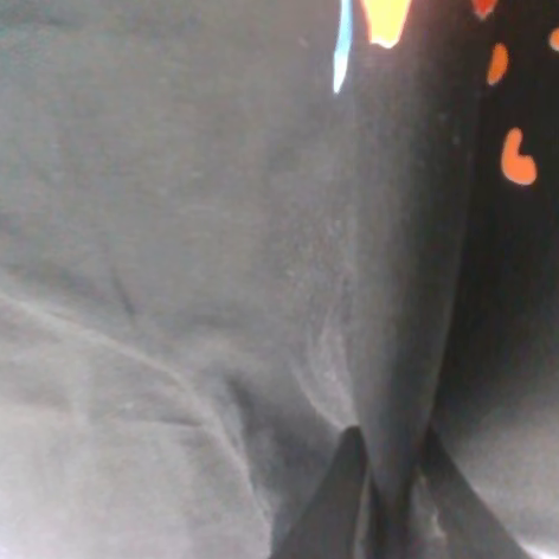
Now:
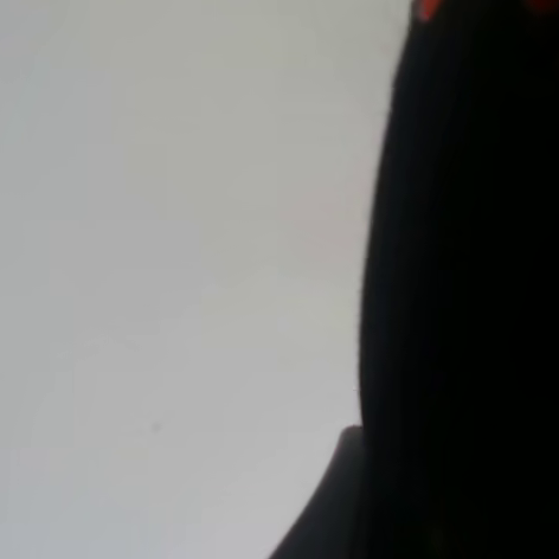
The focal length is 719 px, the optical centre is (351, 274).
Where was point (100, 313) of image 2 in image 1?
[72, 376]
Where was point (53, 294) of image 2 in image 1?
[29, 366]
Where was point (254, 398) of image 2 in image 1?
[218, 429]
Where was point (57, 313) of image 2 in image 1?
[35, 383]
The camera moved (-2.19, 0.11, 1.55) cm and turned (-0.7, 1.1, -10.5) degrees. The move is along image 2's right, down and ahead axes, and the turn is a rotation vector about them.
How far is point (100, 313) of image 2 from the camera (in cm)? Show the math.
Match in image 1: (72, 376)
Lens distortion: small
Without the rotation = (72, 376) rotated by (0.7, -1.1, 10.5) degrees = (43, 314)
Parallax in x = 43 − 100 = -57 px
Pixels from centre = 43 − 351 = -308 px
Depth = (focal length × move right − pixels from centre × move ahead) / parallax = (719 × (-2.19) − (-308) × 1.55) / (-57) = (-1574.61 − (-477.4)) / (-57) = -1097.21 / (-57) = 19.2 cm
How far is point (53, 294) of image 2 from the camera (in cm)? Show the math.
Match in image 1: (29, 366)
Lens distortion: small
Without the rotation = (29, 366) rotated by (0.7, -1.1, 10.5) degrees = (2, 296)
Parallax in x = 2 − 53 = -51 px
Pixels from centre = 2 − 351 = -349 px
Depth = (focal length × move right − pixels from centre × move ahead) / parallax = (719 × (-2.19) − (-349) × 1.55) / (-51) = (-1574.61 − (-540.95)) / (-51) = -1033.66 / (-51) = 20.3 cm
